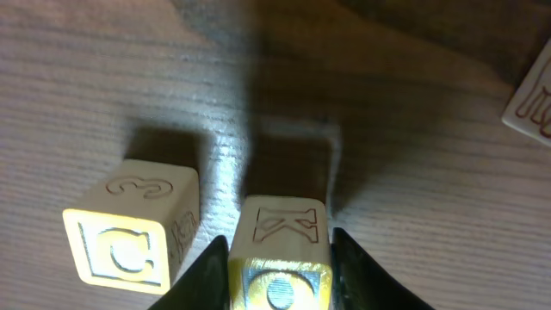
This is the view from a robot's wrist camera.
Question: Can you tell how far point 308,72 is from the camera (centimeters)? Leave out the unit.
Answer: 8.4

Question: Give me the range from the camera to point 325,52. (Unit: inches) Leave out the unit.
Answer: 3.2

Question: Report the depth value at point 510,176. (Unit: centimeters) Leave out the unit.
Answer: 9.3

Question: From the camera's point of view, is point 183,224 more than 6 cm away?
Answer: yes

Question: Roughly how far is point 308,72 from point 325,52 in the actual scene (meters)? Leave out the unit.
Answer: 0.008

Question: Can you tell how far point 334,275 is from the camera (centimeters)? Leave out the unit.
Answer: 8.5

